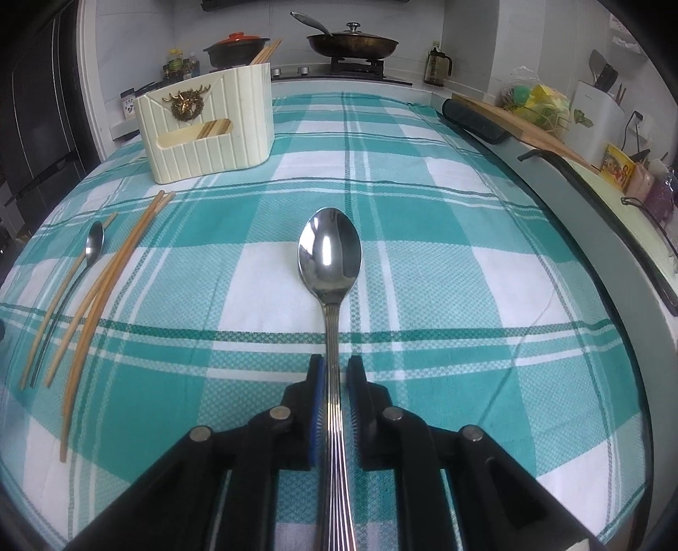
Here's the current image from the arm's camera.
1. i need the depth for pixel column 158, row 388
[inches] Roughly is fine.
About 4 inches.
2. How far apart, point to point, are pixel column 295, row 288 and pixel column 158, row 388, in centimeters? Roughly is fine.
approx 10 centimeters
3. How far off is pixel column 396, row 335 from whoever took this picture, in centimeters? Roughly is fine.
I'd estimate 14 centimeters.
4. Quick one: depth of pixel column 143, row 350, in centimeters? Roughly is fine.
I'd estimate 13 centimeters.
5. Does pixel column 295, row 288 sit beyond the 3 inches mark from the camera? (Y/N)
Y.
